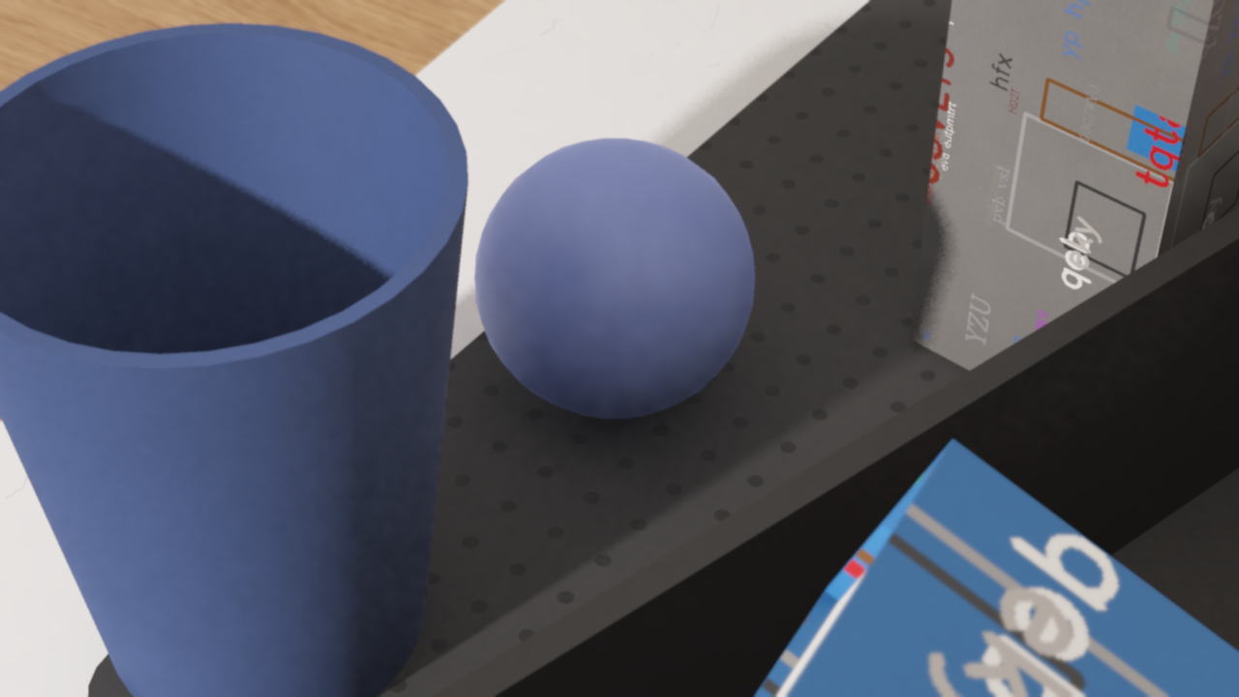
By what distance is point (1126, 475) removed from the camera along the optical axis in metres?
0.421

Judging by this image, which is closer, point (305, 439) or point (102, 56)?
point (305, 439)

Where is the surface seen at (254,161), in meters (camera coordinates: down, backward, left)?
(-0.033, -0.401, 0.065)

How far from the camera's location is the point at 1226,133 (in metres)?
0.425

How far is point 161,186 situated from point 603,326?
0.286 feet

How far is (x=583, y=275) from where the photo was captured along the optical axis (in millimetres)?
429

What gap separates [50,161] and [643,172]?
0.115m

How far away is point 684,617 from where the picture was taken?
0.344 m

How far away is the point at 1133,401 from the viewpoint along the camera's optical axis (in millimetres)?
404

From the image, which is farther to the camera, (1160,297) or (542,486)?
(542,486)

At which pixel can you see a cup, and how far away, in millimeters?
(267,446), 344 millimeters

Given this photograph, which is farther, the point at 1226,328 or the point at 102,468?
the point at 1226,328

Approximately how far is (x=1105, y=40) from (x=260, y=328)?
16.4cm

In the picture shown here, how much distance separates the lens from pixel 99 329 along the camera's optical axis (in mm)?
406

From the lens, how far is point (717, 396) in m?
0.473

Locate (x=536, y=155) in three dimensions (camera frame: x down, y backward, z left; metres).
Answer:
(-0.046, -0.533, 0.020)

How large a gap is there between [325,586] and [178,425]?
0.173 feet

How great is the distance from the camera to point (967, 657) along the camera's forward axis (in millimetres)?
228
